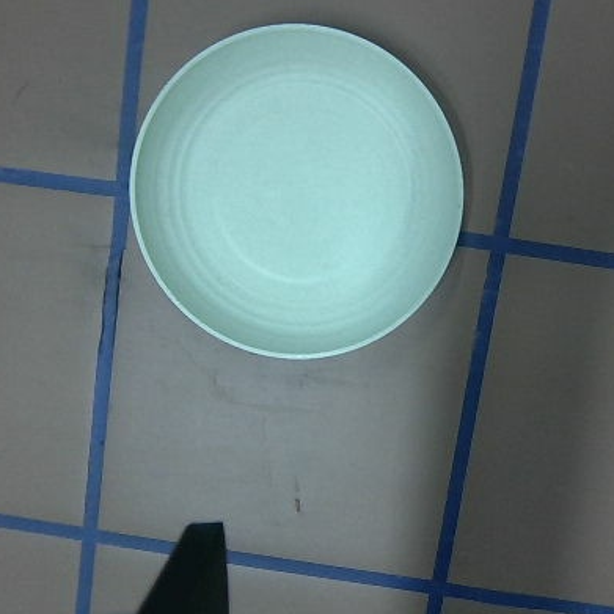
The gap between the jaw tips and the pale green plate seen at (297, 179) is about 327 millimetres.
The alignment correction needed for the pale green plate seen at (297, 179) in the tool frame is 69 millimetres to the left and 87 millimetres up.
